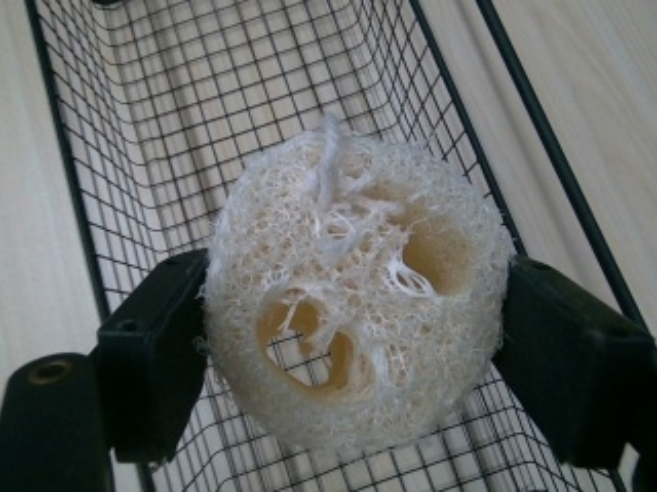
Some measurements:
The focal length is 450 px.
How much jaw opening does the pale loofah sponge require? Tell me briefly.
Maybe 54mm.

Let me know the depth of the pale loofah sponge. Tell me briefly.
About 71mm.

